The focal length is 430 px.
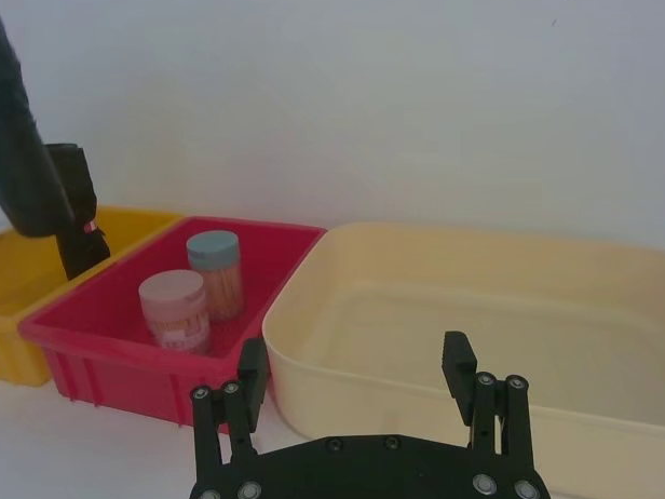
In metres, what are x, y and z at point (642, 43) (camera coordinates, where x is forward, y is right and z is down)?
(0.388, 0.286, -0.190)

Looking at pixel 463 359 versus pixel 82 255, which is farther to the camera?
pixel 82 255

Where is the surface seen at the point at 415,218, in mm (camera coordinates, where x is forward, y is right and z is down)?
(513, 100, -37)

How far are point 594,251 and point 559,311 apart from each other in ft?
0.234

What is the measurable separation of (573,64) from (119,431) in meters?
0.510

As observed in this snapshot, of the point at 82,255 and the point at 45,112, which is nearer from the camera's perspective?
the point at 82,255

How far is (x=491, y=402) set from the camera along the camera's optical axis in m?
0.137

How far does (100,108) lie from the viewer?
22.22 inches

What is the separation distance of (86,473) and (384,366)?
23.4cm

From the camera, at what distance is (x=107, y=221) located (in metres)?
0.548

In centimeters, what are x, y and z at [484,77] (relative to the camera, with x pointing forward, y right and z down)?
(43.2, 15.5, -17.6)

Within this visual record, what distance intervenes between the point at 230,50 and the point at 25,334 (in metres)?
0.360

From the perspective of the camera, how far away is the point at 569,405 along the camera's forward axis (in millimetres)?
330

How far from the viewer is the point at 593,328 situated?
1.372ft

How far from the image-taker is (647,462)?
22.1 cm

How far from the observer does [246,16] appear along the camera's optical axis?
0.471 meters

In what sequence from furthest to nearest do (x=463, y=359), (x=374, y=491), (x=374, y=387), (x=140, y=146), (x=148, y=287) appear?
1. (x=140, y=146)
2. (x=148, y=287)
3. (x=374, y=387)
4. (x=463, y=359)
5. (x=374, y=491)

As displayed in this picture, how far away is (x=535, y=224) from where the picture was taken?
1.567ft

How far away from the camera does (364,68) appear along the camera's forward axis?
46.0 cm

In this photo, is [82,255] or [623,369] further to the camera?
[82,255]

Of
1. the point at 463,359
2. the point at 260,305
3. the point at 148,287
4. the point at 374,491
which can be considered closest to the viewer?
the point at 374,491

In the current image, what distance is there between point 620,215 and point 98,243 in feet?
1.890

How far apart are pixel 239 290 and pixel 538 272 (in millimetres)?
314
